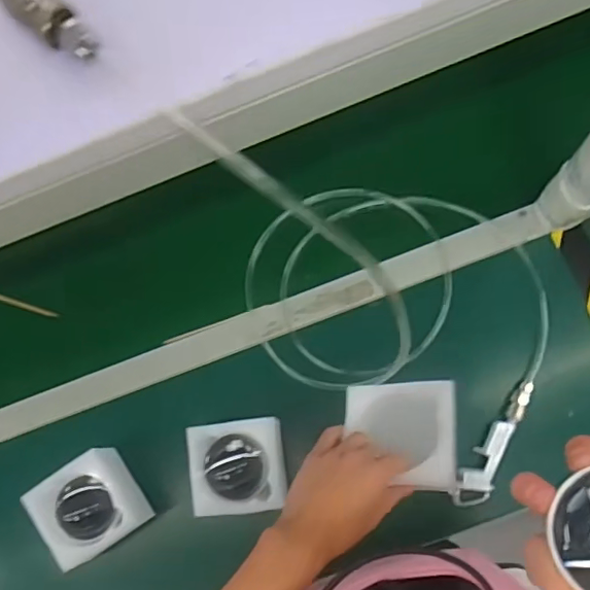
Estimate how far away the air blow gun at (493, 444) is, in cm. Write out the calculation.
Opposite edges: (522, 381), (469, 507)
Actual size ≈ 16.3 cm
Size in pixels = √((522 - 469)² + (507 - 381)²) = 137 px
Focal length ≈ 580 px
Depth = focal length · actual size / size in pixels = 580 · 16.3 / 137 = 69.0 cm
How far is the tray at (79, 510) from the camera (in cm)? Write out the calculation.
Opposite edges: (40, 537), (134, 478)
Actual size ≈ 13.2 cm
Size in pixels = √((134 - 40)² + (537 - 478)²) = 111 px
Depth = focal length · actual size / size in pixels = 580 · 13.2 / 111 = 69.0 cm
